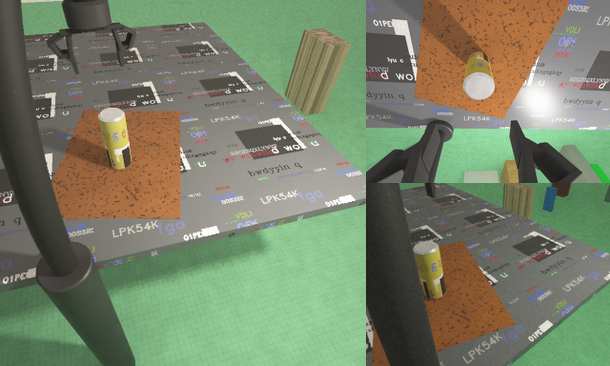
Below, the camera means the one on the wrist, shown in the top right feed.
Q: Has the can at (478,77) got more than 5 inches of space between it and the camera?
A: Yep
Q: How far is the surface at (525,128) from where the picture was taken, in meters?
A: Depth: 0.467 meters.
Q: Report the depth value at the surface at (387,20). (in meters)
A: The camera is 0.267 meters from the surface at (387,20).
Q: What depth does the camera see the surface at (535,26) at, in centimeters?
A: About 29.1 centimeters.
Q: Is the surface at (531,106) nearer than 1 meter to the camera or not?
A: Yep
